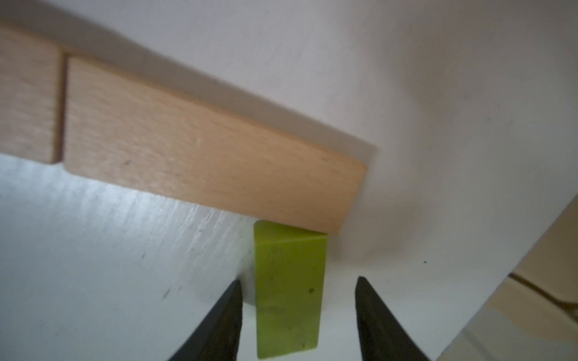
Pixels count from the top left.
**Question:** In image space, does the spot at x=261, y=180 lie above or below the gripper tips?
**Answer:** above

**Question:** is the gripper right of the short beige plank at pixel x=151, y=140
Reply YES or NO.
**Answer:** YES

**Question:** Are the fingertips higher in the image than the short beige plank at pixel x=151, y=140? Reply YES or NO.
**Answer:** NO

